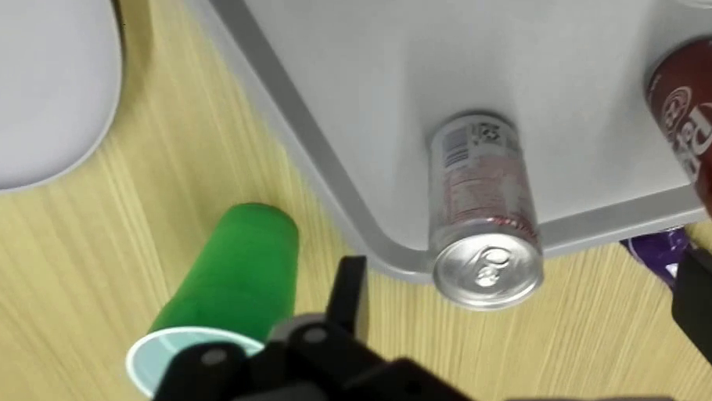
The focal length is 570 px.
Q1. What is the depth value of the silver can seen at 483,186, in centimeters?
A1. Approx. 27.6 centimeters

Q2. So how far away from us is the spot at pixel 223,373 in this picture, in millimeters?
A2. Approx. 103 millimeters

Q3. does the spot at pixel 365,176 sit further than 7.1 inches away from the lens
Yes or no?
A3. Yes

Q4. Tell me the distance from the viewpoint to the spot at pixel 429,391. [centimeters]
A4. Approx. 8.7 centimeters

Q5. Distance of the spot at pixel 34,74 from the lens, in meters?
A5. Approx. 0.346 meters

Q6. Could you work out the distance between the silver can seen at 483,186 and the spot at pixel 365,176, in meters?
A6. Approx. 0.110 meters

